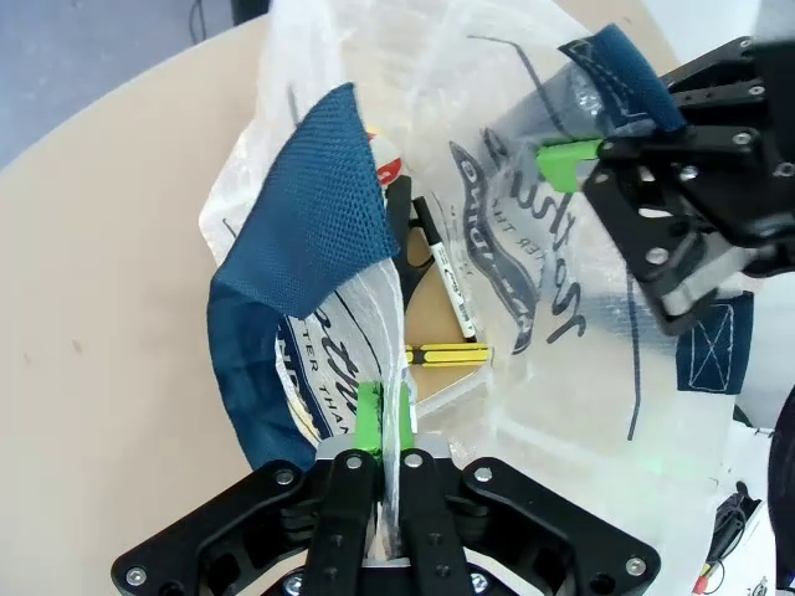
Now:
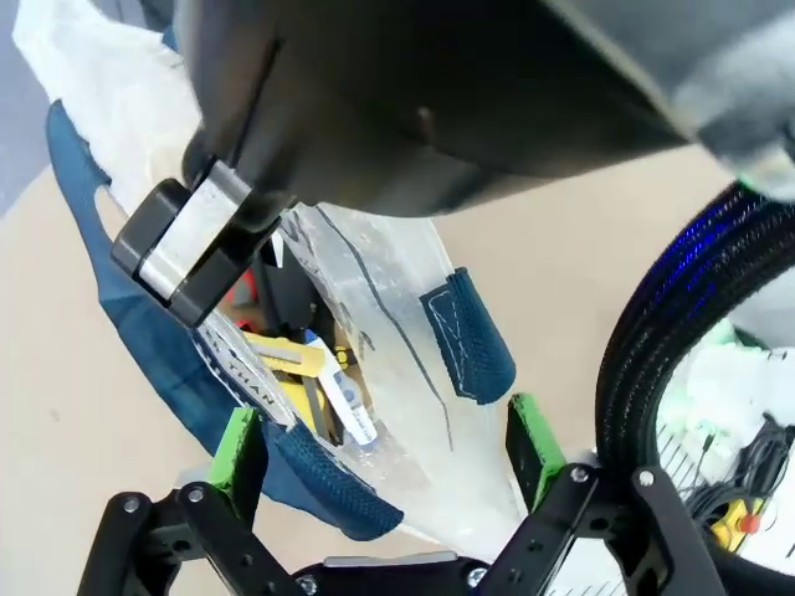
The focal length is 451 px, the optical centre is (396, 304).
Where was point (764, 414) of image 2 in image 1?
[738, 483]
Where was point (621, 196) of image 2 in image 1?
hidden
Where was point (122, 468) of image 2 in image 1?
[139, 422]
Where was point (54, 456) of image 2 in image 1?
[63, 395]
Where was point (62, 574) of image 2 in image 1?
[43, 520]
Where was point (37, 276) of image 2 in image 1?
[85, 198]
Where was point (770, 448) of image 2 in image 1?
[728, 518]
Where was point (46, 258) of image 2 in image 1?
[100, 182]
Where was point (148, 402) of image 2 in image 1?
[185, 359]
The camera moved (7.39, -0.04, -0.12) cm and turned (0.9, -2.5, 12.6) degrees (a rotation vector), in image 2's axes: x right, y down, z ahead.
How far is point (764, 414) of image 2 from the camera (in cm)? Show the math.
Match in image 1: (738, 483)
Lens distortion: too large to triangulate
Depth by eye: about 52.4 cm
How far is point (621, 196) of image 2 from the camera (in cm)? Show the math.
Match in image 1: hidden, so can't triangulate
Depth by eye: about 45.9 cm
